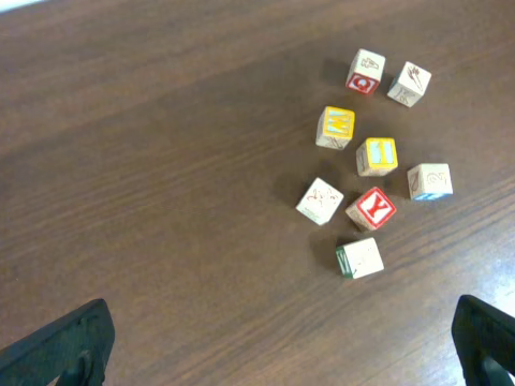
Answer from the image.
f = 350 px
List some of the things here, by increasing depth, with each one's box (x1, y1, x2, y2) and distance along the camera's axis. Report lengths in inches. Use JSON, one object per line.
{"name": "wooden alphabet block", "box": [336, 238, 384, 279], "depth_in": 12.4}
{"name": "wooden alphabet block", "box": [296, 178, 343, 225], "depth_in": 12.8}
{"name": "wooden alphabet block", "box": [345, 187, 397, 231], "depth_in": 13.0}
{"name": "wooden alphabet block", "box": [356, 138, 398, 177], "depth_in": 13.5}
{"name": "wooden alphabet block", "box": [315, 106, 355, 150], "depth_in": 13.6}
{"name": "wooden alphabet block", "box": [408, 163, 453, 201], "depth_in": 13.6}
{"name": "wooden alphabet block", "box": [347, 49, 385, 94], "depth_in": 14.4}
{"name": "wooden alphabet block", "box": [387, 62, 431, 107], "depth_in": 14.6}

